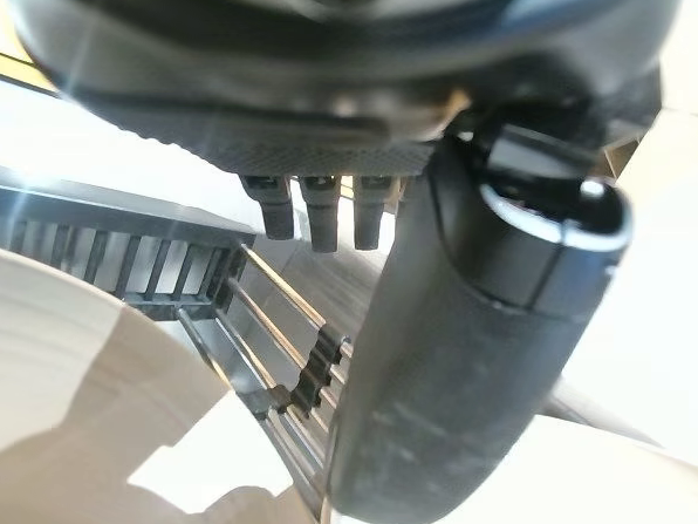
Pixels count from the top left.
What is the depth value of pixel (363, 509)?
8.8 cm.

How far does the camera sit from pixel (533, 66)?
About 4.6 cm from the camera.

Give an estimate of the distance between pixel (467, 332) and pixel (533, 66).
Best guess: 3.7 cm.

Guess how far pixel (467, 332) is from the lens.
I'd say 5.3 cm.

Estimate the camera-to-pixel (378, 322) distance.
6.5 cm or so.

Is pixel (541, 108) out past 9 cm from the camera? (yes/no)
No

